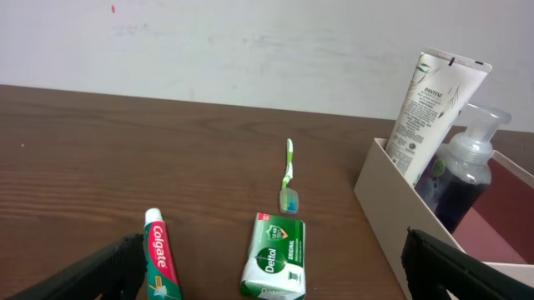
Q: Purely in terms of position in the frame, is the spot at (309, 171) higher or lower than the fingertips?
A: higher
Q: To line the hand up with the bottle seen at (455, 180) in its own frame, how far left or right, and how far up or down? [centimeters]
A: right 20.6 cm / down 8.9 cm
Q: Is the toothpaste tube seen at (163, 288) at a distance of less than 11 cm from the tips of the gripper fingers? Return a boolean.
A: false
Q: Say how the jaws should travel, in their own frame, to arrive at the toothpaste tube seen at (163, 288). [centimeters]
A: left 8.9 cm / down 13.3 cm / forward 8.2 cm
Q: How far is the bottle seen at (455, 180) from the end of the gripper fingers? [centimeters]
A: 28.9 cm
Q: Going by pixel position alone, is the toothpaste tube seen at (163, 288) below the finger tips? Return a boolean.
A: true
